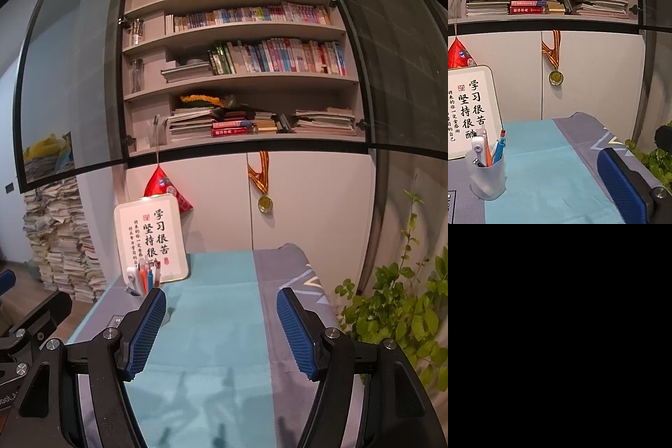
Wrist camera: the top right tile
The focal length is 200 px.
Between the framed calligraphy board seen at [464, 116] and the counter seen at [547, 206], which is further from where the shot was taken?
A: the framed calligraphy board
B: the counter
A: the framed calligraphy board
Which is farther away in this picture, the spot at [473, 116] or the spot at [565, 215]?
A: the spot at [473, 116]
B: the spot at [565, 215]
A: the spot at [473, 116]
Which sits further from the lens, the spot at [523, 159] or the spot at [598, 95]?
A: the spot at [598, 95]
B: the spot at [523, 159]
A: the spot at [598, 95]
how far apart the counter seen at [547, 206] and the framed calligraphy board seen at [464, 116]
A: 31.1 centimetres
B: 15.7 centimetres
A: 31.1 centimetres
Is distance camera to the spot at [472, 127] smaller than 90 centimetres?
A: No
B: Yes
B: Yes
